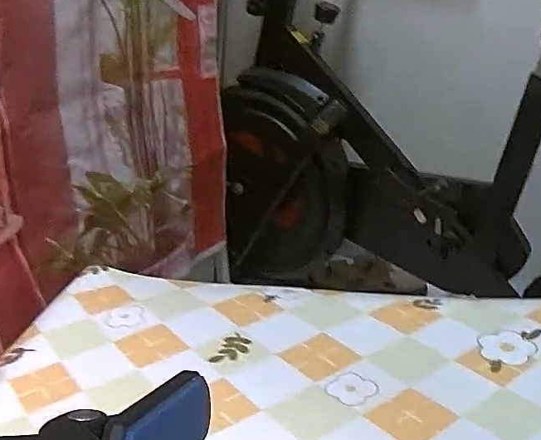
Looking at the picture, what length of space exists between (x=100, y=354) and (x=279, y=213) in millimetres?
901

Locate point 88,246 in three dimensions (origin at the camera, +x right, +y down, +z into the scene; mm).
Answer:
(-335, 47, 1104)

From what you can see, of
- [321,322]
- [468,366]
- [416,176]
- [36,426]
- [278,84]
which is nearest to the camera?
[36,426]

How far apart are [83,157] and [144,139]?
14.2 cm

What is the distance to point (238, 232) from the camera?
4.902ft

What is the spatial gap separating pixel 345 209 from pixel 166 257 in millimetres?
399

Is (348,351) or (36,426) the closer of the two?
(36,426)

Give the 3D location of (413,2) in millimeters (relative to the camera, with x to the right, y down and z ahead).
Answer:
(325, -520, 1386)

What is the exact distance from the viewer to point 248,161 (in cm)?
142.2

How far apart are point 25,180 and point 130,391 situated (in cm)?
57.3

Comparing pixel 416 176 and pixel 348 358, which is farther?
pixel 416 176

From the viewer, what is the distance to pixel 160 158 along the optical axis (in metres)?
1.204

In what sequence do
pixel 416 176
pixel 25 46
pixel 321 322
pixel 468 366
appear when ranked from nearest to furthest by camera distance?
pixel 468 366 < pixel 321 322 < pixel 25 46 < pixel 416 176

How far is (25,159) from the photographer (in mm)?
956

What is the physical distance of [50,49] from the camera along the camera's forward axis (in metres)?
0.942

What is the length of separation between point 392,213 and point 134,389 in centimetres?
87.1

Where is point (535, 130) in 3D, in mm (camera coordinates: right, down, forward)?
(473, -165, 1042)

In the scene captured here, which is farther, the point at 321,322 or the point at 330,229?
the point at 330,229

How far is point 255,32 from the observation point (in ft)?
5.076

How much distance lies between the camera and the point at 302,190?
1.376 meters

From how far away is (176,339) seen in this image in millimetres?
585

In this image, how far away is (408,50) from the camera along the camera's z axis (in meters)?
1.438

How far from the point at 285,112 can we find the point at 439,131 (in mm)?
400
